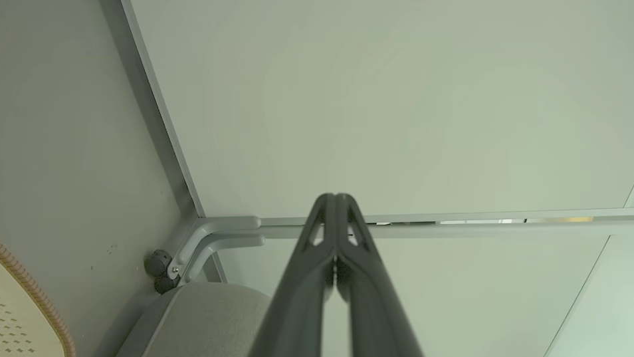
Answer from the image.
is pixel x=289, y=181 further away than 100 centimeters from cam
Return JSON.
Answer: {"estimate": false}
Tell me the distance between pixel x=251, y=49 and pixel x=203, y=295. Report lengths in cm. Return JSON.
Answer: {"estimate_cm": 53.7}
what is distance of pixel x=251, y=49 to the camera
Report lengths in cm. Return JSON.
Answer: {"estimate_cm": 68.5}
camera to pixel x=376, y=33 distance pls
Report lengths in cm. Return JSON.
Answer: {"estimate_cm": 64.7}
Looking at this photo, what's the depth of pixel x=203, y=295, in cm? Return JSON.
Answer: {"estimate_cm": 71.2}
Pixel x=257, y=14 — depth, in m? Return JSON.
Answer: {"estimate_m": 0.647}
